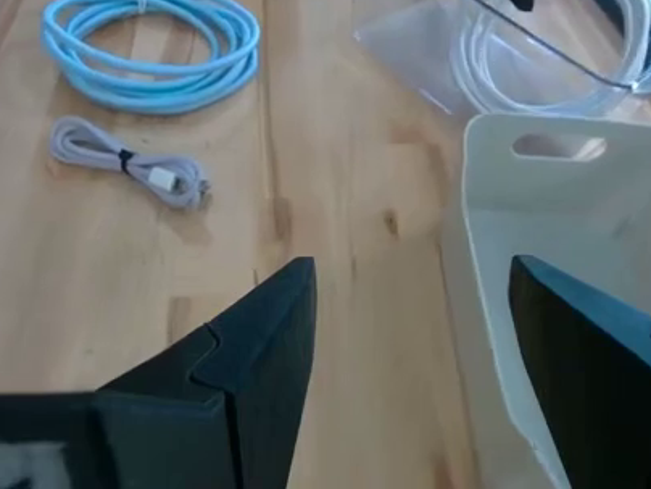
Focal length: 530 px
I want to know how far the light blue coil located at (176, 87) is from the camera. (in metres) 0.351
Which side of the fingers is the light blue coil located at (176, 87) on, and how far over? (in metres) left 0.144
